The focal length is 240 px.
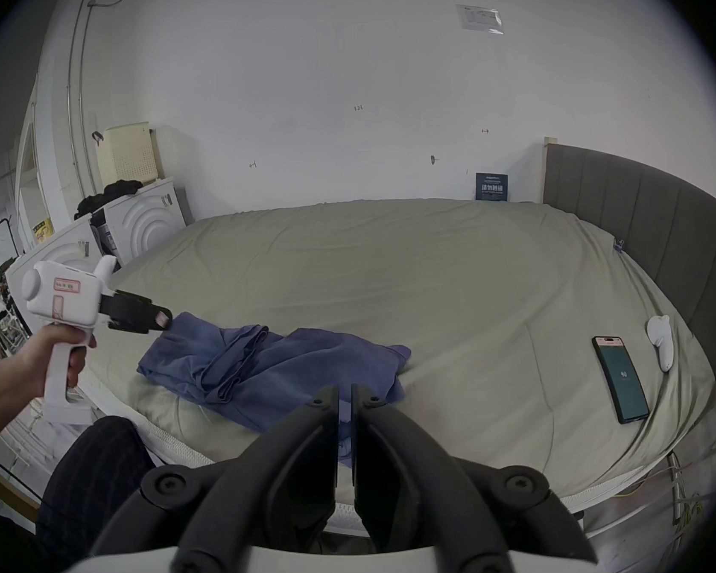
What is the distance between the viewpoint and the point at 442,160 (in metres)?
1.05

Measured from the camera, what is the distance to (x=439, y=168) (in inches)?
42.19

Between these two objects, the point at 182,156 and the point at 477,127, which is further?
the point at 182,156

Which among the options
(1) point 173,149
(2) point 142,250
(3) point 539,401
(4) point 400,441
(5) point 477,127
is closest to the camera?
(4) point 400,441

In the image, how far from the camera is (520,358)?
0.29 m

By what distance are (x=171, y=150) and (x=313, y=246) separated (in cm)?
152.6

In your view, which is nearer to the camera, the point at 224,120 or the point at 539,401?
the point at 539,401

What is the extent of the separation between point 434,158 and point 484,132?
0.30m

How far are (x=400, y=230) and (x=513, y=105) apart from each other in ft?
3.15

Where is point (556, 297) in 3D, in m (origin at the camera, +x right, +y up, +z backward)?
(0.390, -0.022, -0.374)

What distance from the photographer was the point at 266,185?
1.26 m

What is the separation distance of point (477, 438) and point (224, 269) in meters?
0.68

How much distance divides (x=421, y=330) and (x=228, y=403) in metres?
0.29

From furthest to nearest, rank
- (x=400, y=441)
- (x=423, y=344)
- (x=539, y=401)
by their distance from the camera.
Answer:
(x=423, y=344) → (x=539, y=401) → (x=400, y=441)

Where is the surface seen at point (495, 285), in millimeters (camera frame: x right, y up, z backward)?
(276, 3, -436)

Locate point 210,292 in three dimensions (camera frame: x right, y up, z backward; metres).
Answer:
(-0.359, -0.014, -0.519)

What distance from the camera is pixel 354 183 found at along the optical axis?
118.5 cm

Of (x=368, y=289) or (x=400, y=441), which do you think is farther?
(x=368, y=289)

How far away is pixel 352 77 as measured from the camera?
0.88 m

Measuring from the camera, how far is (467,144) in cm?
97.6

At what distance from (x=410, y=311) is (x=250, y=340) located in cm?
25.9

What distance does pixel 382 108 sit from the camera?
3.128ft

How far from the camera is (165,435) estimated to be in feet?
0.77
